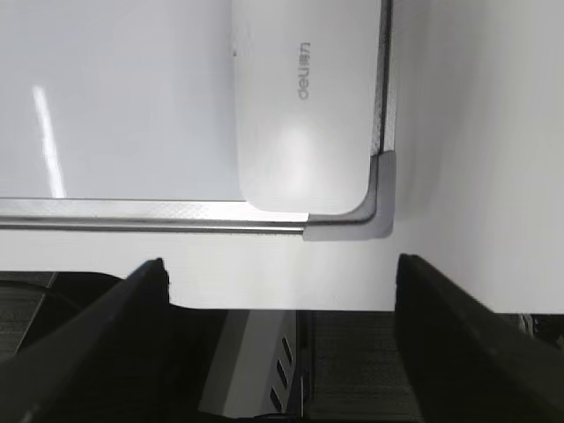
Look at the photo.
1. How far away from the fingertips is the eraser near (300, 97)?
Estimated at 11.5 centimeters.
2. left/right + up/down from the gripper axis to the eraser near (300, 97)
Move the gripper 1.2 centimeters right and 3.0 centimeters up.
